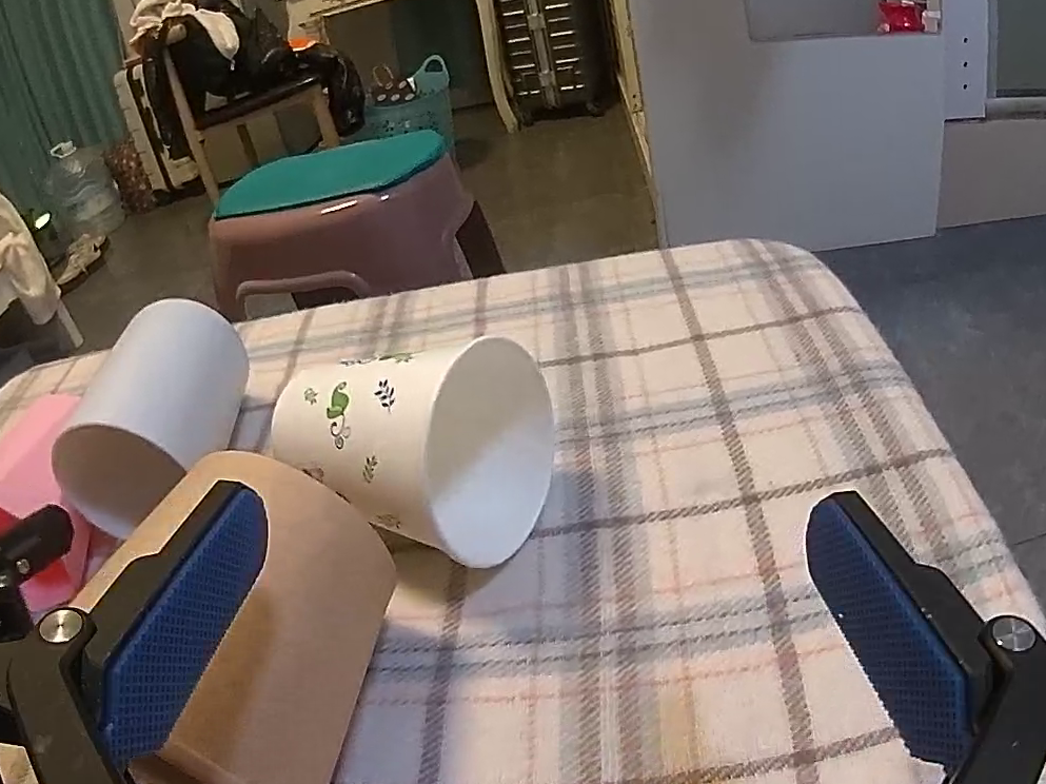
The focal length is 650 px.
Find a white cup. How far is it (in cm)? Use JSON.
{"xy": [437, 443], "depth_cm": 17.5}
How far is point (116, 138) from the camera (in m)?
2.721
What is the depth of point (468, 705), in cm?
16.0
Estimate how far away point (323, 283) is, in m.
0.685
